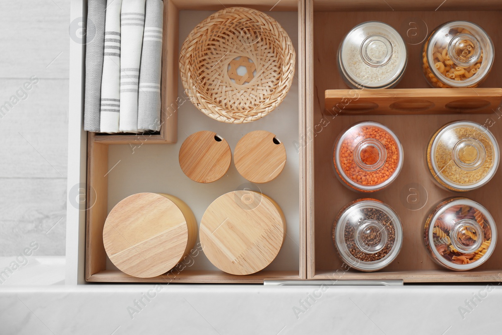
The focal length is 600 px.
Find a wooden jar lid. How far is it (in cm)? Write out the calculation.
Location: (149, 234)
Edges: (106, 250), (194, 216)
Apparent size = √((194 − 106)² + (250 − 216)²) = 94 px
Physical size ≈ 13.6 cm
Depth = focal length × physical size / apparent size = 600 × 13.6 / 94 = 86.8 cm
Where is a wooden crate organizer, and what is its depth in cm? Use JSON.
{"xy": [414, 127], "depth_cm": 96.7}
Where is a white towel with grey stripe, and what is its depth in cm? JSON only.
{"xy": [130, 59], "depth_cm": 86.4}
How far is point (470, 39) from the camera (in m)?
0.889
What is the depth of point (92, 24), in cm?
87.0
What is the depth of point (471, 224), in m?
0.877
